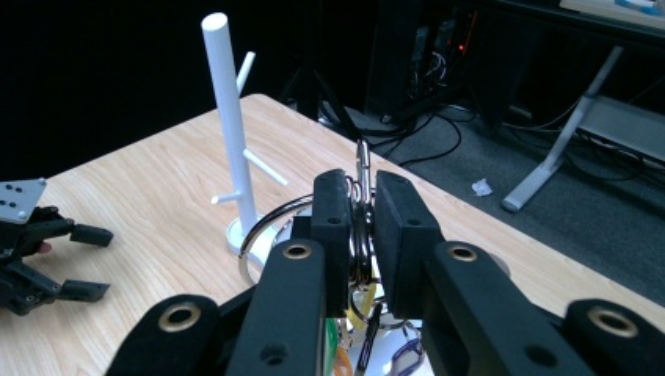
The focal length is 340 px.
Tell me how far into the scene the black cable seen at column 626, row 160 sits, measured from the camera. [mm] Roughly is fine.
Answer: I'd say 1664 mm.
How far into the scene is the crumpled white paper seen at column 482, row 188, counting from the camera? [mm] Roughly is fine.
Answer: Depth: 1494 mm.
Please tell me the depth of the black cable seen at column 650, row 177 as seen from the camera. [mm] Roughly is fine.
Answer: About 1576 mm from the camera.
